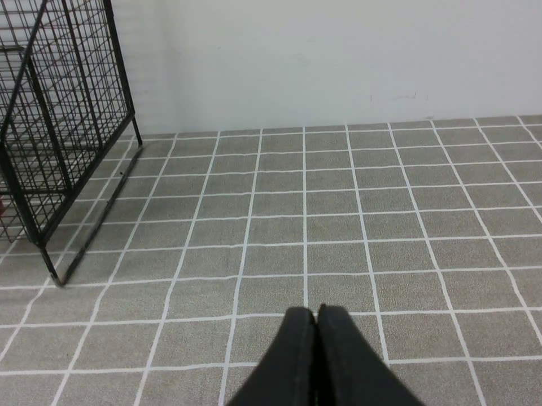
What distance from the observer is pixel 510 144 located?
0.516 meters

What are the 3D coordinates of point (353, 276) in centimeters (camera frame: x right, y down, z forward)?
(6.1, 5.4, 37.4)

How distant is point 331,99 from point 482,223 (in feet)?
0.767

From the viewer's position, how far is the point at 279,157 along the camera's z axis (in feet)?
1.768

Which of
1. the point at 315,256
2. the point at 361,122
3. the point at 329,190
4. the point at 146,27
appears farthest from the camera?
the point at 361,122

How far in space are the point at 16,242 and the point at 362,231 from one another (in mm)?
295

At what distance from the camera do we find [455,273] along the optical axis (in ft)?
1.203

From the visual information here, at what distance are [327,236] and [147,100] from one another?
28.6 cm

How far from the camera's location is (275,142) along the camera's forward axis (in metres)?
0.568

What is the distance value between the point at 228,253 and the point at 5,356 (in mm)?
166

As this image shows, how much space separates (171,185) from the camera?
20.12 inches

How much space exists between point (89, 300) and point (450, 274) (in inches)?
10.37

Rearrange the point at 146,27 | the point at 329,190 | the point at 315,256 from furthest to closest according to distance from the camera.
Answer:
1. the point at 146,27
2. the point at 329,190
3. the point at 315,256

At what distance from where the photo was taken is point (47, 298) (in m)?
0.388

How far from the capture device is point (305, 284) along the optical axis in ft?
1.220

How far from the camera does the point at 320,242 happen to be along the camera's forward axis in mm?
411

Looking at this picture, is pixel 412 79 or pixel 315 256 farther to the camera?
pixel 412 79

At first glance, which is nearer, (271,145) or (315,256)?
(315,256)

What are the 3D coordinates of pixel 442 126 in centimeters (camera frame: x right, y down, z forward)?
(19.2, -8.6, 56.5)

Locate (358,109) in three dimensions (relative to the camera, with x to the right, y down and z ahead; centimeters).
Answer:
(9.9, -10.6, 58.0)

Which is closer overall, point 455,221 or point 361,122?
point 455,221

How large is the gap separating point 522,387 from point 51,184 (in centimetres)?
46.1

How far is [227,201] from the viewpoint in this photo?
18.80 inches
